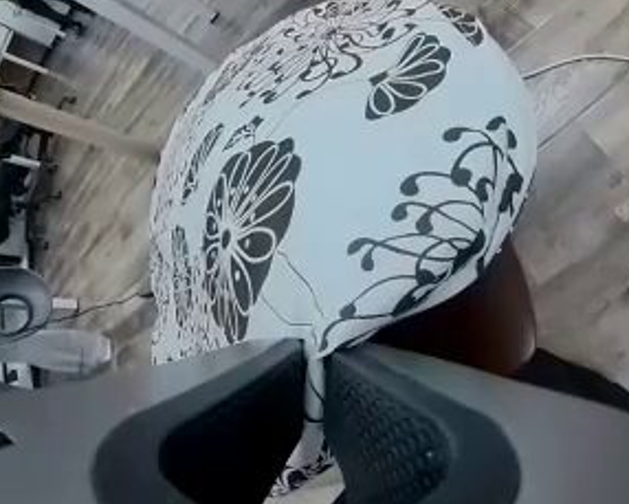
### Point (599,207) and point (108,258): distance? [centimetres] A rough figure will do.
My estimate is 171 centimetres.

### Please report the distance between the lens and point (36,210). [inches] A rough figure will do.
The camera is 89 inches from point (36,210).

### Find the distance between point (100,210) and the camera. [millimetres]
The camera is 1529 millimetres from point (100,210).

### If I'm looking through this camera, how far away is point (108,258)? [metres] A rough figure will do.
Depth: 1.41 metres.

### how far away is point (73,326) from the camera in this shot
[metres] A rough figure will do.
It's about 1.60 metres away.

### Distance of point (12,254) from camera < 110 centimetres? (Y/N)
N

